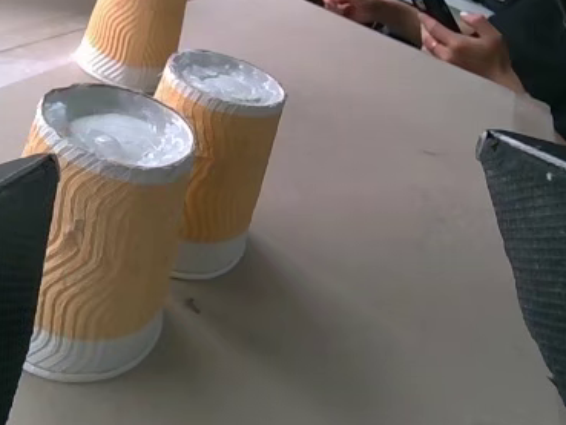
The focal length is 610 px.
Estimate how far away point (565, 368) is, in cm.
7.8
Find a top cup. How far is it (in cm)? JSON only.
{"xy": [131, 40], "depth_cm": 39.2}
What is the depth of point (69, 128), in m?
0.189
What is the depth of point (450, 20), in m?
0.886
